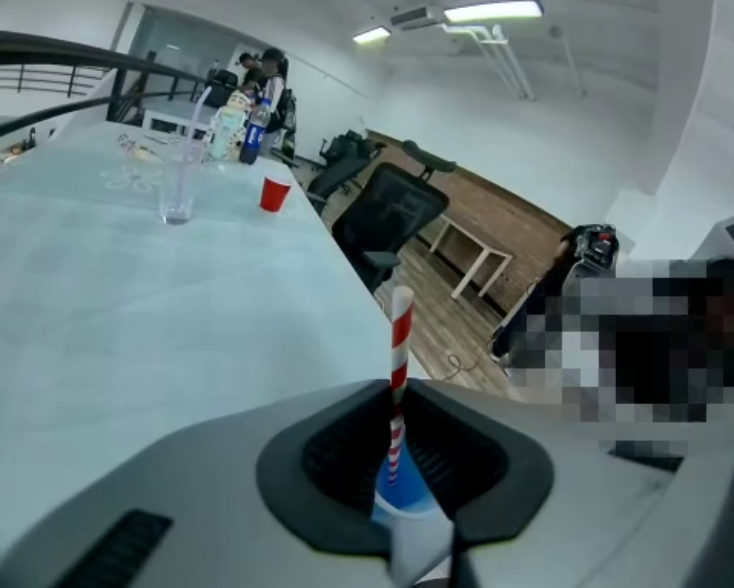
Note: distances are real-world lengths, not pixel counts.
what is distance between the point at (366, 117) and the point at (462, 204)
A rough figure will do.
Answer: 12 feet
Given the point at (441, 238) and the point at (366, 117), return the one closer to the camera.
Answer: The point at (441, 238)
Can you tell me whether the point at (561, 212) or the point at (247, 102) is closer to the camera?
Answer: The point at (247, 102)
